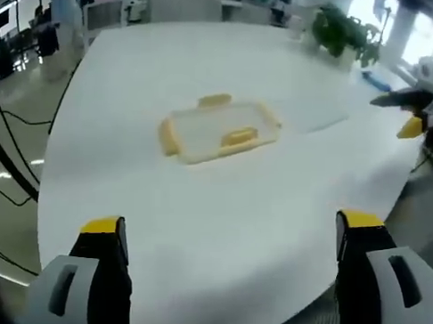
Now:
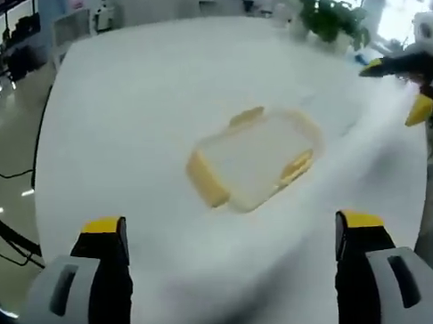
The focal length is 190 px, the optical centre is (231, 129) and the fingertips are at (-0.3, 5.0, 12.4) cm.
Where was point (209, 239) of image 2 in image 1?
[155, 176]
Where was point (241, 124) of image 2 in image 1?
[210, 106]
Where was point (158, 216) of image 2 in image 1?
[127, 155]
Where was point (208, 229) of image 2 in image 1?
[158, 171]
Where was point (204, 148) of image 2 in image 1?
[175, 118]
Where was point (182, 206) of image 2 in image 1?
[145, 152]
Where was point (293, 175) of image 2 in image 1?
[235, 147]
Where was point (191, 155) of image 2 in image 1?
[164, 120]
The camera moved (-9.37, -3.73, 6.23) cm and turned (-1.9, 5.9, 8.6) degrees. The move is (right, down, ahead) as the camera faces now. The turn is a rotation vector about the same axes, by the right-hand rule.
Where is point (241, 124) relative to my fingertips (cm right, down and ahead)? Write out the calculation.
Same point in image 1: (210, 106)
Lens distortion: small
Corrected for the turn = (210, 106) rotated by (1.9, -5.9, -8.6) degrees = (186, 104)
Shift in x = 186 − 241 = -55 px
Pixels from centre = 186 − 231 = -45 px
Depth = (focal length × move right − pixels from centre × move ahead) ÷ shift = (190 × (-9.37) − (-45) × 6.23) ÷ (-55) = (-1780.3 − (-280.35)) ÷ (-55) = -1499.95 ÷ (-55) = 27.3 cm
Right of the camera ≈ 1.3 cm
Down from the camera ≈ -0.8 cm
From the fingertips = (right, down, depth) − fingertips = (1.3, -0.8, 27.3) − (-0.3, 5.0, 12.4) = (1.6, -5.8, 14.9) cm
Between the fingers? no
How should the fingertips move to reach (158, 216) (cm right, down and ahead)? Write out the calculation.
Same point in image 1: (127, 155)
Lens distortion: too large to triangulate
Depth by eye ≈ 17.2 cm
Right of the camera ≈ -7.7 cm
Down from the camera ≈ 9.1 cm
From the fingertips = (right, down, depth) − fingertips = (-7.7, 9.1, 17.2) − (-0.3, 5.0, 12.4) = (-7.4, 4.1, 4.8) cm
Between the fingers? no
